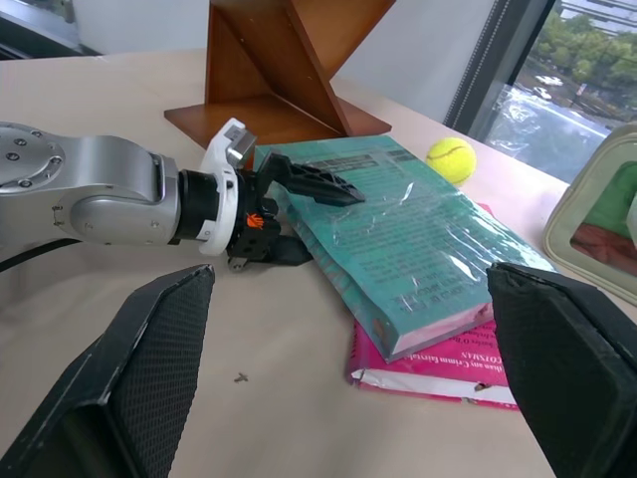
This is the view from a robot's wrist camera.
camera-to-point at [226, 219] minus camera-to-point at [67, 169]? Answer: Roughly 4.5 cm.
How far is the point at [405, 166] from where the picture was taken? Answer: I'd say 39.5 cm.
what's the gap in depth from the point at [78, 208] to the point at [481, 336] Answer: Something like 7.3 cm.
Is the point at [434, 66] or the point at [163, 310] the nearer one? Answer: It looks like the point at [163, 310] is nearer.
